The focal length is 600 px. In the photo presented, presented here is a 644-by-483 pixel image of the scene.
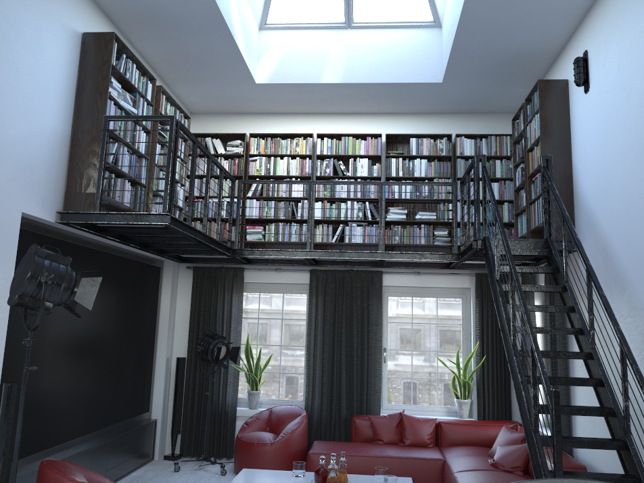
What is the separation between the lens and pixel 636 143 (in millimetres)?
4315

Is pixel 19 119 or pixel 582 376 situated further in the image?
pixel 582 376

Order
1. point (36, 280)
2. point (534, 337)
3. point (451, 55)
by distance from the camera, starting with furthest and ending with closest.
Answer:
1. point (451, 55)
2. point (534, 337)
3. point (36, 280)

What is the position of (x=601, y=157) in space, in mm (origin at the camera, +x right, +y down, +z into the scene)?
(2349, -709, 5014)

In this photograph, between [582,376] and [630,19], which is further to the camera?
[582,376]

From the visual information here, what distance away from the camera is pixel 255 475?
586 centimetres

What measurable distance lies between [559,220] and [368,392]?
3.41m

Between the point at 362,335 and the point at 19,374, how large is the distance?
404 centimetres

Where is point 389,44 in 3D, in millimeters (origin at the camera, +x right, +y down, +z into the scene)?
(817, -2361, 7100)

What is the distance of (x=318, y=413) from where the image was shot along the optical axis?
7.51 meters

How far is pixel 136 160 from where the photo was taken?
5837 mm

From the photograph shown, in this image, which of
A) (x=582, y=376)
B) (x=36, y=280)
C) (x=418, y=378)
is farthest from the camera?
(x=418, y=378)

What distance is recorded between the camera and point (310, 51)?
23.5 feet

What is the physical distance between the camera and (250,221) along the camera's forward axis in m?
7.94

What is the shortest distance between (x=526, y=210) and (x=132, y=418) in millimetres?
4947

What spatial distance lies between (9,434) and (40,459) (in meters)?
1.16

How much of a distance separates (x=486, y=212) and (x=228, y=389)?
4.01m

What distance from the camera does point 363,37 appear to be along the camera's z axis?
23.4 feet

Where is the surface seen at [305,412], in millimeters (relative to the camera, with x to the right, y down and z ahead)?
(-194, 1998, 7129)

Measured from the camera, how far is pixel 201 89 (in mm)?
7433

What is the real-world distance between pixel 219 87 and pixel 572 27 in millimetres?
4051

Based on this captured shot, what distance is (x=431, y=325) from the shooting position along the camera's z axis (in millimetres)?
7766

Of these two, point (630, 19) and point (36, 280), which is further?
point (630, 19)
